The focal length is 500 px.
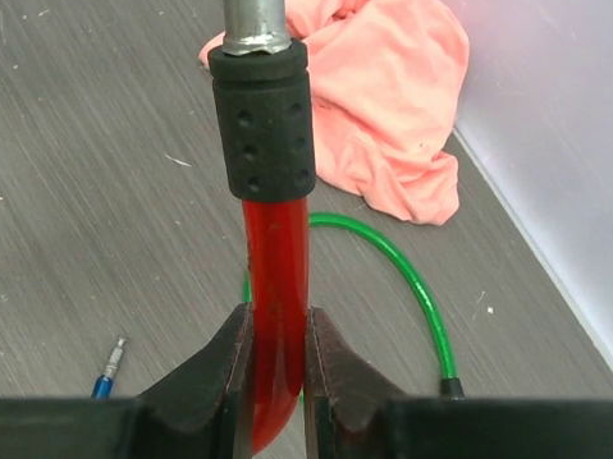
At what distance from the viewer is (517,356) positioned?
1.748 feet

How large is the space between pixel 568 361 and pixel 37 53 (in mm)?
623

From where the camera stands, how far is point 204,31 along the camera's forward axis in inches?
20.86

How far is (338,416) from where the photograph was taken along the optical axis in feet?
0.225

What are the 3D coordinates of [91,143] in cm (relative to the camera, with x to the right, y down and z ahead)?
(-18.8, -7.5, 43.6)

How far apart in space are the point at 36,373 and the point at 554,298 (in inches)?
21.14

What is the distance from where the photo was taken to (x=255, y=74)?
3.41 inches

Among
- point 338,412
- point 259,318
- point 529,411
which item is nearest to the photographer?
point 529,411

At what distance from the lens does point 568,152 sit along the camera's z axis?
0.551 meters

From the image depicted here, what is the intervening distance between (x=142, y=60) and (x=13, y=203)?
188 mm

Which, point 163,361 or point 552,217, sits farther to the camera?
point 552,217

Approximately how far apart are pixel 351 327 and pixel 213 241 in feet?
0.496

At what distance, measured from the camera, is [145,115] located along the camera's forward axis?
0.467 m

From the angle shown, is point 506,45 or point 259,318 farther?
point 506,45

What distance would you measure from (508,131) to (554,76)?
78 millimetres

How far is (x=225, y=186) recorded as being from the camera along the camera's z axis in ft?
1.549

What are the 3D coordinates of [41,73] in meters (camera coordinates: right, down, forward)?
(-0.235, -0.139, 0.442)

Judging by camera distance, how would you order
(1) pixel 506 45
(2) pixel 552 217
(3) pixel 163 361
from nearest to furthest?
(3) pixel 163 361, (1) pixel 506 45, (2) pixel 552 217

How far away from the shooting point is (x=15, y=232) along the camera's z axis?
0.385 metres

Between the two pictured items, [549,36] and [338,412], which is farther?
[549,36]

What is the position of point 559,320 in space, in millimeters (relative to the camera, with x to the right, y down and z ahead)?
(288, 104, 575)

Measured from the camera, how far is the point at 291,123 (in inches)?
3.67

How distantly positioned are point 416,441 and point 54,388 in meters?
0.389
